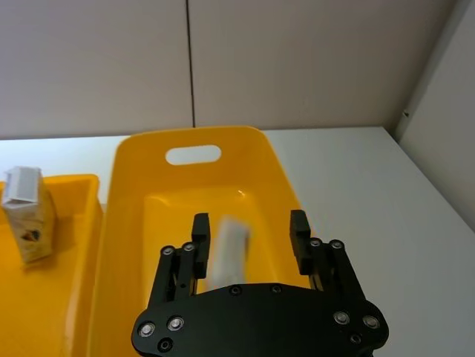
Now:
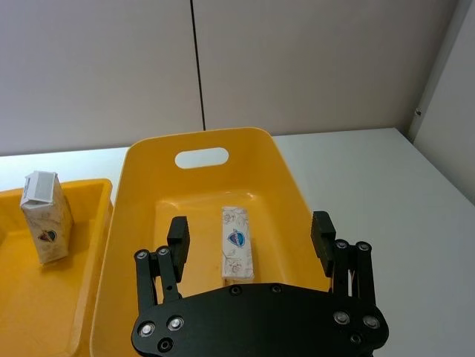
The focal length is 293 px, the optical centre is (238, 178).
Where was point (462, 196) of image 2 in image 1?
[442, 199]
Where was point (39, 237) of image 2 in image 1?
[22, 237]
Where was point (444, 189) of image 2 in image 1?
[427, 191]
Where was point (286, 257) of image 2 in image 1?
[276, 258]
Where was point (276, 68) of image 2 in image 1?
[270, 63]
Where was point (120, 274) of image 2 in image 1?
[113, 280]
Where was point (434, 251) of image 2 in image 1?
[416, 253]
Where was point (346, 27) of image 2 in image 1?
[343, 25]
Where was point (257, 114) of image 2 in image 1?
[248, 107]
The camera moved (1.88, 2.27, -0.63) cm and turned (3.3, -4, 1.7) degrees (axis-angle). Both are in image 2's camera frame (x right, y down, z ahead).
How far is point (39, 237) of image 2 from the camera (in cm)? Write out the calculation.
Same point in image 1: (22, 237)
Lens distortion: small
Without the rotation = (22, 237) rotated by (-3.3, 4, -1.7) degrees = (51, 257)
Shift in y = 257 - 237 = 20 px
Pixels from centre = 257 - 178 = 79 px
Depth = (focal length * move down - pixels from centre * move ahead) / shift = (293 * 2.27 - 79 * (-0.63)) / 20 = (665.11 - (-49.77)) / 20 = 714.88 / 20 = 35.7 cm
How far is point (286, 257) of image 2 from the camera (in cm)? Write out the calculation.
Same point in image 1: (276, 258)
Lens distortion: small
Without the rotation = (276, 258) rotated by (-3.3, 4, -1.7) degrees = (301, 276)
Shift in y = 276 - 257 = 19 px
Pixels from centre = 276 - 178 = 98 px
Depth = (focal length * move down - pixels from centre * move ahead) / shift = (293 * 2.27 - 98 * (-0.63)) / 19 = (665.11 - (-61.74)) / 19 = 726.85 / 19 = 38.3 cm
